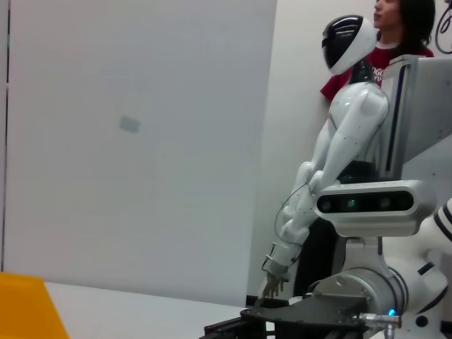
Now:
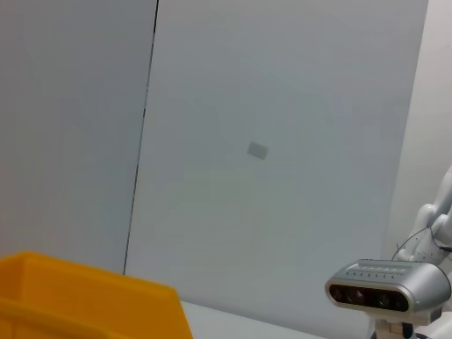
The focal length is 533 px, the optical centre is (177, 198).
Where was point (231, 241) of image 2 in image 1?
[111, 219]
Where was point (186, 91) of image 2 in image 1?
[49, 66]
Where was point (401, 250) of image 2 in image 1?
[285, 207]
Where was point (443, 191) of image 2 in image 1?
[319, 148]
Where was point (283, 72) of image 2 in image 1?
[146, 43]
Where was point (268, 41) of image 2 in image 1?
[128, 11]
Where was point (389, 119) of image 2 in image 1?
[250, 87]
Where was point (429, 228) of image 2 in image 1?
[307, 185]
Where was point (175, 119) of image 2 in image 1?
[41, 97]
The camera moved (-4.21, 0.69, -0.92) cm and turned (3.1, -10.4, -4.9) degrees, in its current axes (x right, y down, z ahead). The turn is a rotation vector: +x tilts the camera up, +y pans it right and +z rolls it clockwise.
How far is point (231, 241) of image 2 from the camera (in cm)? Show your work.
In image 1: (111, 219)
Lens distortion: small
Corrected for the turn = (111, 219) rotated by (-3.1, 10.4, 4.9) degrees = (205, 246)
Parallax in x = 205 - 231 = -26 px
Pixels from centre = 205 - 177 = 28 px
Depth = (focal length * move right - pixels from centre * move ahead) / parallax = (533 * (-4.21) - 28 * (-0.92)) / (-26) = (-2243.93 - (-25.76)) / (-26) = -2218.17 / (-26) = 85.3 cm
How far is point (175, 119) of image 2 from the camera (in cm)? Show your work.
In image 1: (41, 97)
Lens distortion: small
Corrected for the turn = (41, 97) rotated by (-3.1, 10.4, 4.9) degrees = (149, 122)
Parallax in x = 149 - 175 = -26 px
Pixels from centre = 149 - 177 = -28 px
Depth = (focal length * move right - pixels from centre * move ahead) / parallax = (533 * (-4.21) - (-28) * (-0.92)) / (-26) = (-2243.93 - 25.76) / (-26) = -2269.69 / (-26) = 87.3 cm
